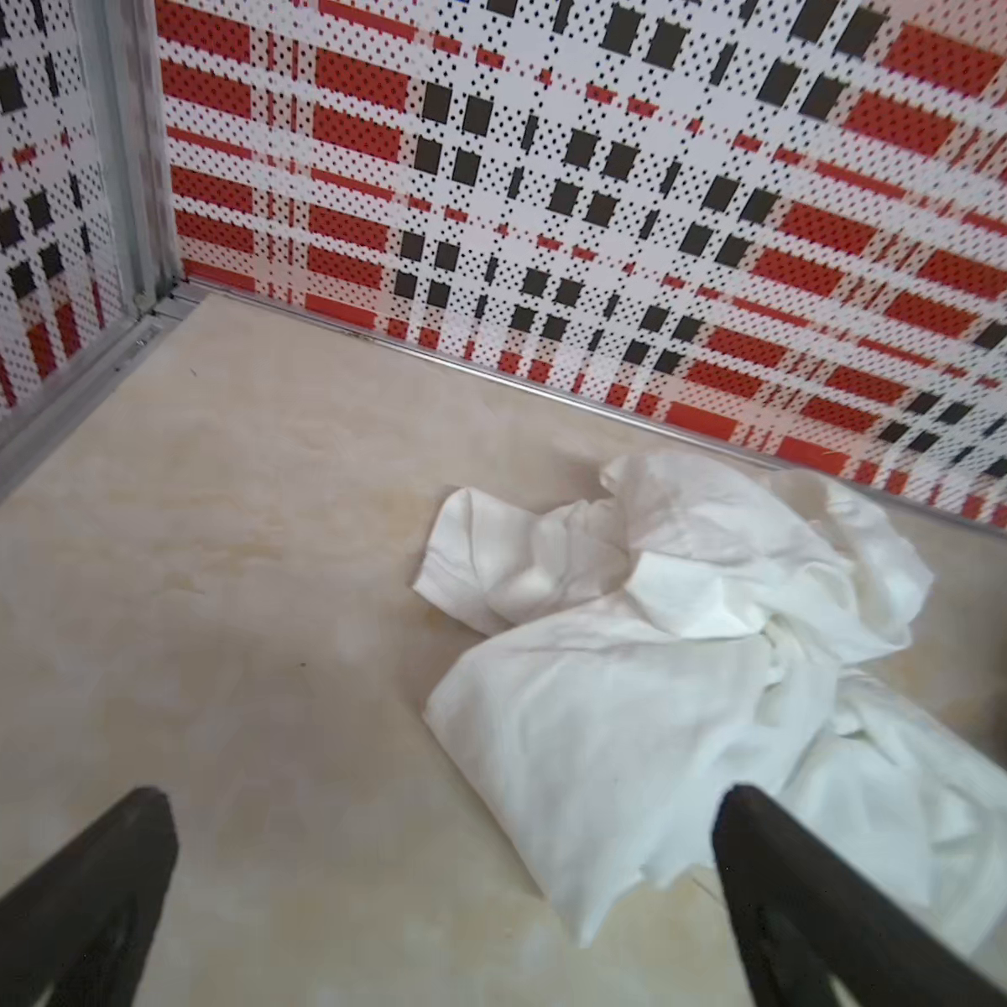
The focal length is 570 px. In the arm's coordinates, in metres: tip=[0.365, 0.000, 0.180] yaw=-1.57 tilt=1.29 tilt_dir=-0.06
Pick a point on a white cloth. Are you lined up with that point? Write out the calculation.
White cloth: at (680, 610)
Where the gripper would land if lowered vertically: (340, 1002)
Error right in the picture ≈ 0.124 m
Error up in the picture ≈ 0.112 m
Picture right, in the arm's axes = (cos(yaw), sin(yaw)) = (cos(-1.57), sin(-1.57)) = (0.001, -1.000)
Picture up, in the arm's axes = (-sin(yaw), cos(yaw)) = (1.000, 0.001)
Move = error right × picture right + error up × picture up = 0.124 × (0.001, -1.000) + 0.112 × (1.000, 0.001) = (0.112, -0.124) m
New position = tip + move = (0.365, 0.000) + (0.112, -0.124) = (0.477, -0.124) m
Distance to move = √(0.112² + (-0.124)²) = 0.167 m
Lined up (within 0.02 m)? 0.167 ≥ 0.02, so no
